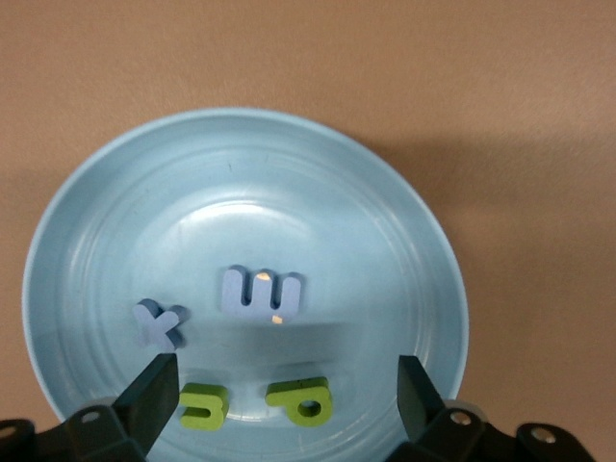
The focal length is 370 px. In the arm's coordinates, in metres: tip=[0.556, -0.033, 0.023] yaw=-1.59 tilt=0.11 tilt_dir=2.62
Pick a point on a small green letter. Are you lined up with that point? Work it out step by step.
Small green letter: pixel (304, 398)
Spot straight below the gripper: (293, 349)
Offset right in the picture: about 0.005 m
Offset up in the picture: about -0.023 m
Picture right, in the arm's axes = (cos(yaw), sin(yaw)) = (cos(-1.59), sin(-1.59)) = (-0.019, -1.000)
Picture up, in the arm's axes = (-sin(yaw), cos(yaw)) = (1.000, -0.019)
Move = offset right * picture right + offset up * picture up = 0.005 * (-0.019, -1.000) + (-0.023) * (1.000, -0.019) = (-0.023, -0.005) m
Goal = tip + move = (0.556, -0.033) + (-0.023, -0.005) = (0.533, -0.038) m
Length of the move = sqrt((-0.023)^2 + (-0.005)^2) = 0.024 m
Lined up (within 0.02 m)? 0.024 >= 0.02, so no
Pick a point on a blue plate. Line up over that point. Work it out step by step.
Blue plate: pixel (199, 192)
Spot straight below the gripper: (293, 349)
Offset right in the picture: about -0.041 m
Offset up in the picture: about 0.080 m
Picture right, in the arm's axes = (cos(yaw), sin(yaw)) = (cos(-1.59), sin(-1.59)) = (-0.019, -1.000)
Picture up, in the arm's axes = (-sin(yaw), cos(yaw)) = (1.000, -0.019)
Move = offset right * picture right + offset up * picture up = -0.041 * (-0.019, -1.000) + 0.080 * (1.000, -0.019) = (0.081, 0.039) m
Goal = tip + move = (0.556, -0.033) + (0.081, 0.039) = (0.637, 0.006) m
Length of the move = sqrt(0.081^2 + 0.039^2) = 0.090 m
Lined up to begin with (within 0.02 m)? 0.090 >= 0.02, so no
